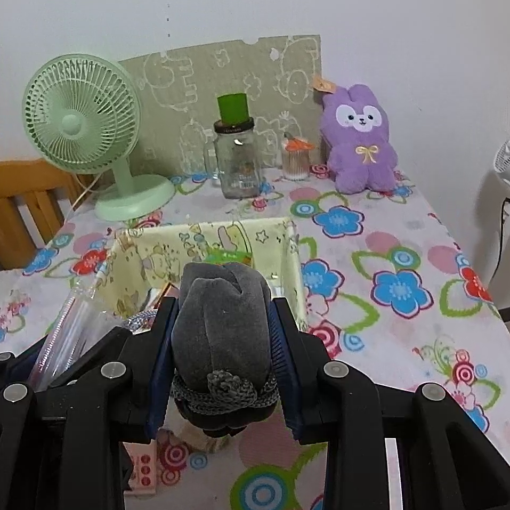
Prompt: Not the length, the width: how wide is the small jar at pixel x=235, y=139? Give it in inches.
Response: 2.7

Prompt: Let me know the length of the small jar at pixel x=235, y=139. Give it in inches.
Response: 5.3

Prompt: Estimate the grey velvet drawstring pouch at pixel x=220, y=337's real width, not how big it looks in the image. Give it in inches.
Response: 1.1

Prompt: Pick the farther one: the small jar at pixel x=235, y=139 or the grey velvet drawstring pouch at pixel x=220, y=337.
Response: small jar

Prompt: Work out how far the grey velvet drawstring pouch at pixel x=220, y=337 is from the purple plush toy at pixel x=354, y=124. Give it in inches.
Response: 21.8

